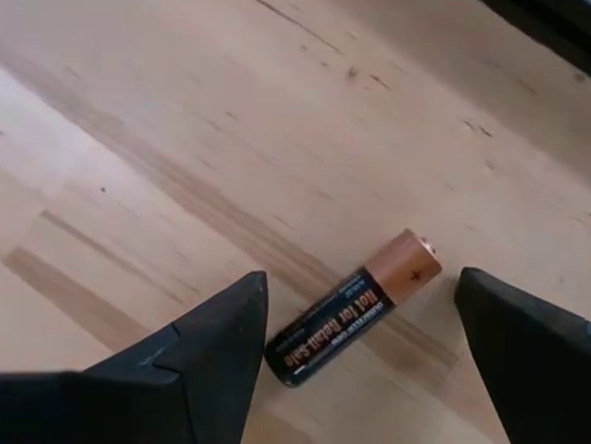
**How far off is the black-and-copper battery at pixel 351,310 from whoever took this picture?**
10.4 cm.

